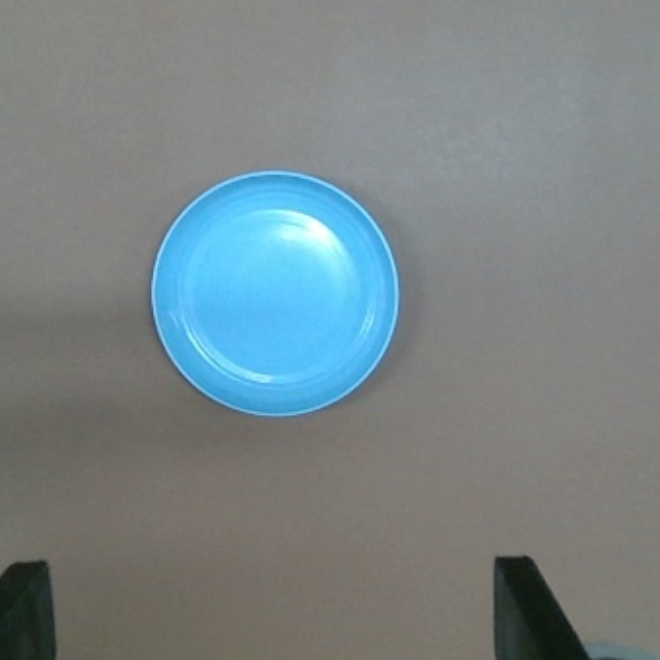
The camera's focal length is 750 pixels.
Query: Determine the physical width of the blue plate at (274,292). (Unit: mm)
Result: 199
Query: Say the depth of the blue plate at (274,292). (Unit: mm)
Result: 619
